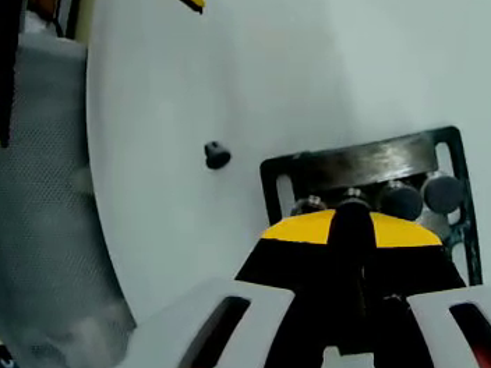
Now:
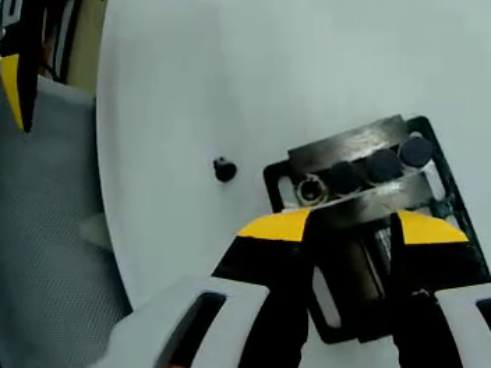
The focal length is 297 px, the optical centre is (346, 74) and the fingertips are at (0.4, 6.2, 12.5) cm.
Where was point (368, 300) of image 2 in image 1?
[362, 317]
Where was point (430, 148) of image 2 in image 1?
[459, 189]
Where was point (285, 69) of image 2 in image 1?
[299, 47]
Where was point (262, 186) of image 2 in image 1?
[258, 181]
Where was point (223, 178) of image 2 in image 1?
[214, 166]
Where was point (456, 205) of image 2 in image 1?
[469, 234]
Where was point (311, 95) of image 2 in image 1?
[327, 88]
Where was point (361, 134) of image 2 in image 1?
[382, 153]
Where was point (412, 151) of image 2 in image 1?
[438, 196]
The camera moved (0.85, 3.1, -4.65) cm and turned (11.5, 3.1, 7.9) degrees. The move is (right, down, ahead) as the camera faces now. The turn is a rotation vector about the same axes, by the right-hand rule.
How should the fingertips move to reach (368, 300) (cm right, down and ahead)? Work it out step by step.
Match in image 1: (362, 317)
Lens distortion: too large to triangulate
Estimated depth ≈ 15.4 cm
Right of the camera ≈ 1.5 cm
Down from the camera ≈ 14.9 cm
Offset = (right, down, depth) - fingertips = (1.5, 14.9, 15.4) - (0.4, 6.2, 12.5) = (1.1, 8.7, 2.9) cm
Would the fingertips close on that exact spot? no
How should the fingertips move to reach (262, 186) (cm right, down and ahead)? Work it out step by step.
Match in image 1: (258, 181)
Lens distortion: noticeable, but triangulation still works here
Without the rotation = (258, 181) rotated by (-11.5, -3.1, -7.9) degrees = (252, 272)
Shift in y = 272 - 186 = 86 px
Pixels from centre = 272 - 74 = 198 px
Depth = (focal length · move down - pixels from centre · move ahead) / shift = (297 · 3.1 - 198 · (-4.65)) / 86 = (920.7 - (-920.7)) / 86 = 1841.4 / 86 = 21.4 cm
Right of the camera ≈ -6.5 cm
Down from the camera ≈ 8.7 cm
Offset = (right, down, depth) - fingertips = (-6.5, 8.7, 21.4) - (0.4, 6.2, 12.5) = (-6.9, 2.5, 8.9) cm
Would the fingertips close on that exact spot? no
